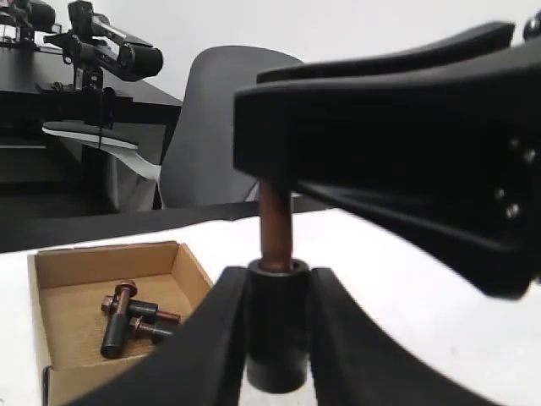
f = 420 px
[request] Let me know how far beyond the spot at (142, 390) the spot at (90, 91) sits along the viewing direction.
A. 231.4 centimetres B. 117.9 centimetres
[reply] B. 117.9 centimetres
[request] Let me know how far beyond the spot at (66, 387) the spot at (54, 280) sits along the viewing direction.
A. 12.4 centimetres B. 6.4 centimetres
[reply] A. 12.4 centimetres
[request] Let me know how far beyond the spot at (408, 261) the spot at (207, 19) sits along the viewing direction.
A. 32.7 centimetres B. 66.7 centimetres
[reply] B. 66.7 centimetres
[request] Check whether the distance from the camera to the spot at (312, 323) exceeds 6 centimetres.
A. Yes B. No
[reply] A. Yes
[request] The spot at (66, 387) is how far from the spot at (312, 323)?
A. 27.5 centimetres B. 44.9 centimetres
[reply] A. 27.5 centimetres
[request] For the log: distance between the spot at (408, 261) and the spot at (90, 91)?
A. 171.5 centimetres B. 102.4 centimetres
[reply] B. 102.4 centimetres
